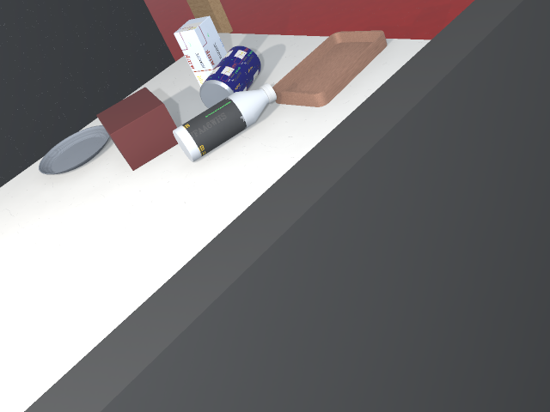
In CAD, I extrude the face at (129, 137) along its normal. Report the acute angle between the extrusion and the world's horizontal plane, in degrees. 0
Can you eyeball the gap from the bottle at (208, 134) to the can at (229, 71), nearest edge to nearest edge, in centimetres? 2.4
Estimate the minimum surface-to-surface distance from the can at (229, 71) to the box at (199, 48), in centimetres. 0.9
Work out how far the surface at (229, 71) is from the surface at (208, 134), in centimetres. 15.1
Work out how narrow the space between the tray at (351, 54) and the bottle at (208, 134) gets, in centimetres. 0.5
